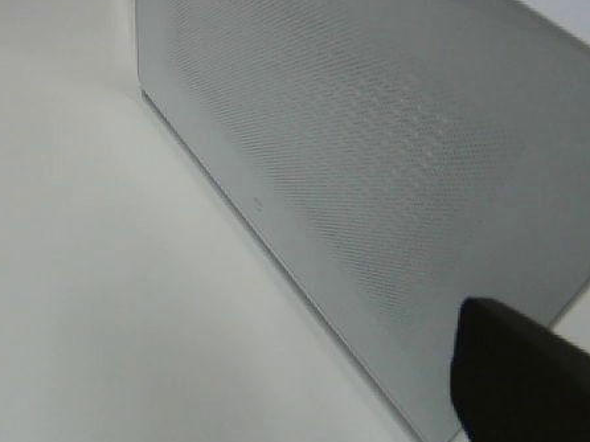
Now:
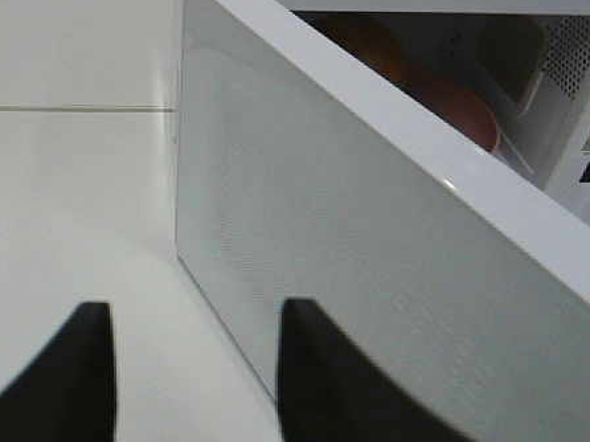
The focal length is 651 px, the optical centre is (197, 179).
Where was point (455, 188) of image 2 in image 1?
out of view
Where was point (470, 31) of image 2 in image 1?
out of view
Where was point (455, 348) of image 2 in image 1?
[404, 102]
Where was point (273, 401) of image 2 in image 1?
[237, 214]
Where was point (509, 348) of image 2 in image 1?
[455, 85]
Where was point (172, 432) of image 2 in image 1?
[140, 243]
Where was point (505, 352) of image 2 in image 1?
[451, 91]
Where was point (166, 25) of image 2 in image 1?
out of view
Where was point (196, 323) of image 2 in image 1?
[161, 150]
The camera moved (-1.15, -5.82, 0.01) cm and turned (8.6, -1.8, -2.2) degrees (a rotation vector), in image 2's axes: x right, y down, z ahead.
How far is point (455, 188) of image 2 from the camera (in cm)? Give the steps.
Match in image 1: out of view, so can't triangulate
Depth by eye ≈ 25.6 cm
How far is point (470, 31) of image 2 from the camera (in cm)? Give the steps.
Match in image 1: out of view, so can't triangulate
Depth by eye ≈ 67.6 cm
